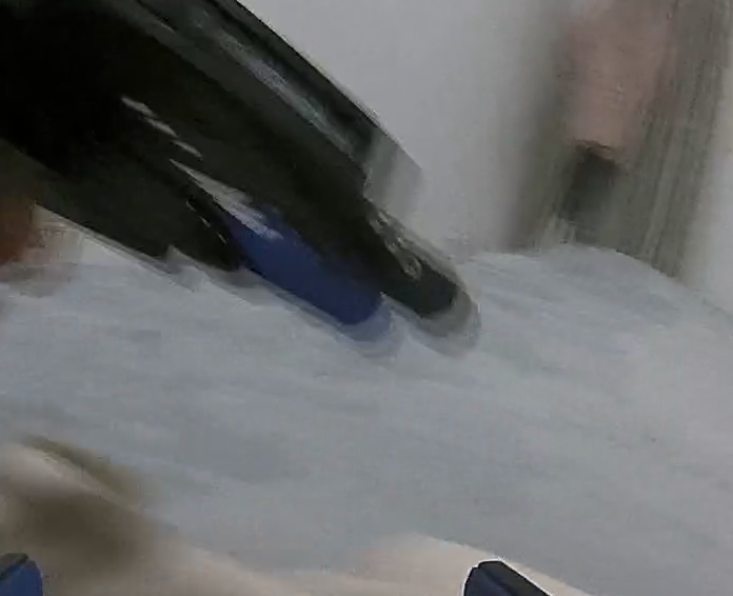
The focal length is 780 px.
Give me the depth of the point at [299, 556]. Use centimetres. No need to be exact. Close to 33 centimetres.
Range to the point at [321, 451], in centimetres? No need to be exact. Around 43 centimetres.
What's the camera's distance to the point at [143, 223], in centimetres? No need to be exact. It's 19 centimetres away.
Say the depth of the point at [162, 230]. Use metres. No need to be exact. It's roughly 0.19 metres from the lens.
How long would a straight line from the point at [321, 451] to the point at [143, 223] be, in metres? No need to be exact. Around 0.27 metres, point to point.
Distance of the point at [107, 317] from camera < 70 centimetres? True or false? True
